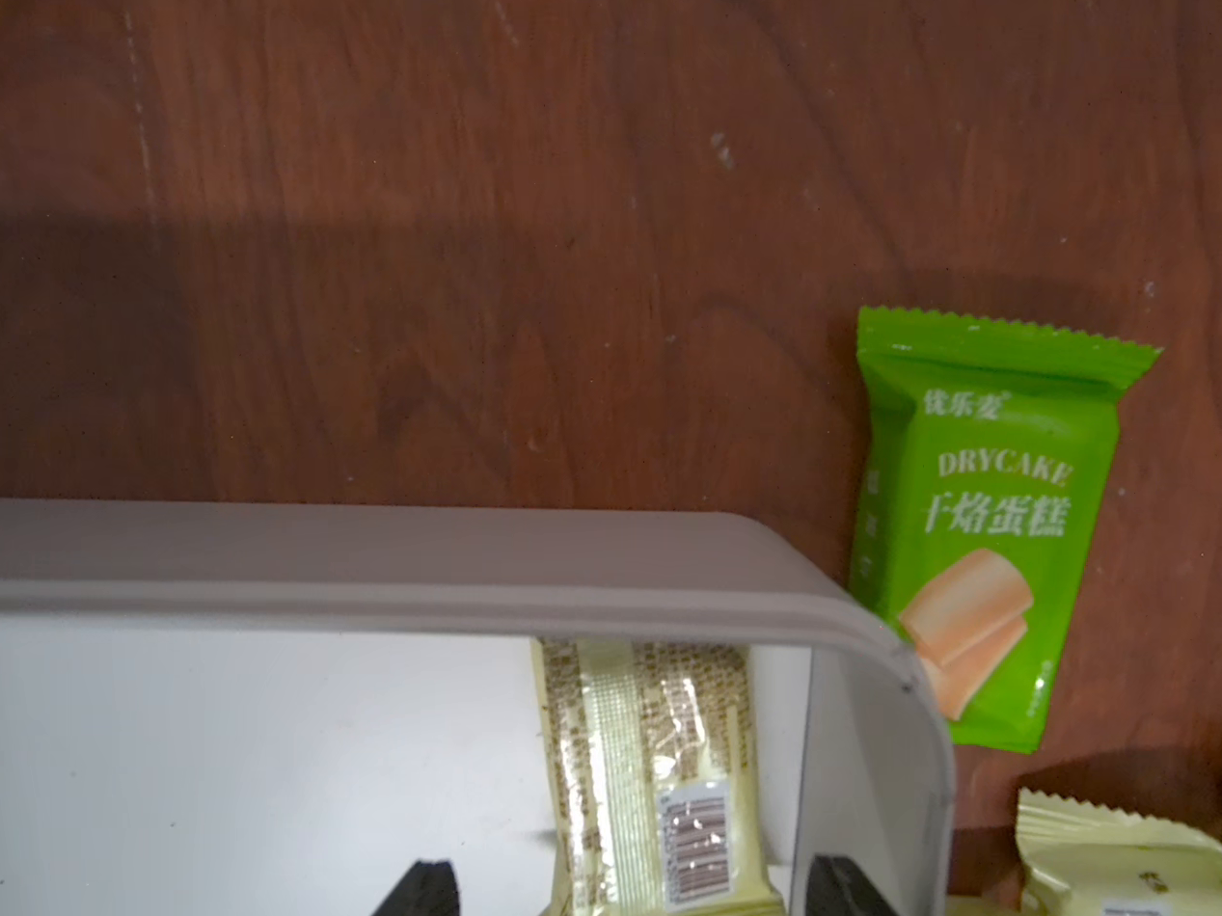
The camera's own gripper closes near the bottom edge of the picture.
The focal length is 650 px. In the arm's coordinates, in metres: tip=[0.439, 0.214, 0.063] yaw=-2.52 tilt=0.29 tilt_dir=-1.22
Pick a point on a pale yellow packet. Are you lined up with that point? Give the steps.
Pale yellow packet: at (646, 794)
Going straight down, the gripper lands at: (633, 779)
Error right in the image ≈ 0.003 m
Error up in the image ≈ -0.003 m
Image right, in the arm's axes = (cos(yaw), sin(yaw)) = (cos(-2.52), sin(-2.52)) = (-0.813, -0.582)
Image up, in the arm's axes = (-sin(yaw), cos(yaw)) = (0.582, -0.813)
Move = error right · image right + error up · image up = 0.003 · (-0.813, -0.582) + (-0.003) · (0.582, -0.813) = (-0.004, 0.001) m
New position = tip + move = (0.439, 0.214) + (-0.004, 0.001) = (0.435, 0.215) m
Length of the move = √((-0.004)² + 0.001²) = 0.004 m
Lined up (within 0.02 m)? 0.004 < 0.02, so yes
